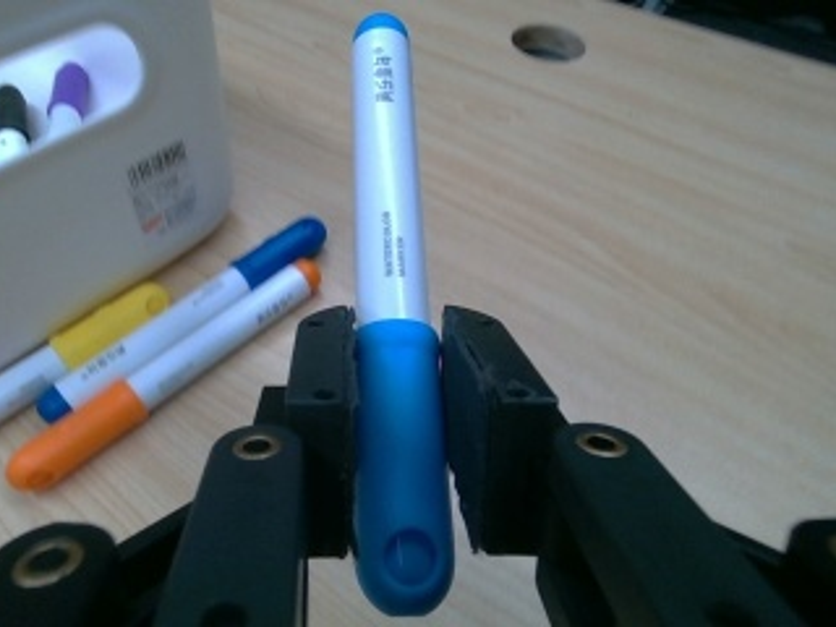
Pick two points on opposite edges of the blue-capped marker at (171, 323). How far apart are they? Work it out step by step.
Actual size ≈ 13.2 cm
Opposite edges: (37, 411), (322, 226)
Size in pixels = √((322 - 37)² + (411 - 226)²) = 340 px
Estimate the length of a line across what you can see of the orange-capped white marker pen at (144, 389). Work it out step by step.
Actual size ≈ 13.2 cm
Opposite edges: (10, 484), (316, 270)
Size in pixels = √((316 - 10)² + (484 - 270)²) = 373 px
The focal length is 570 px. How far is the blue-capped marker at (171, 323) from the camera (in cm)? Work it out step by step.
Depth = focal length · actual size / size in pixels = 570 · 13.2 / 340 = 22.1 cm
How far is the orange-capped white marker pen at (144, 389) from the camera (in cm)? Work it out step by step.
Depth = focal length · actual size / size in pixels = 570 · 13.2 / 373 = 20.2 cm
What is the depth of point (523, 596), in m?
0.179
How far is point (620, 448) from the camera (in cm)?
6.8
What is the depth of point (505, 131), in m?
0.319
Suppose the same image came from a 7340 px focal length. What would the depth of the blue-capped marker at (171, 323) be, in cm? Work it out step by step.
Depth = focal length · actual size / size in pixels = 7340 · 13.2 / 340 = 285.0 cm
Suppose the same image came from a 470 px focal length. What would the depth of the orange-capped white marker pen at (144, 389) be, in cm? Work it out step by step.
Depth = focal length · actual size / size in pixels = 470 · 13.2 / 373 = 16.6 cm
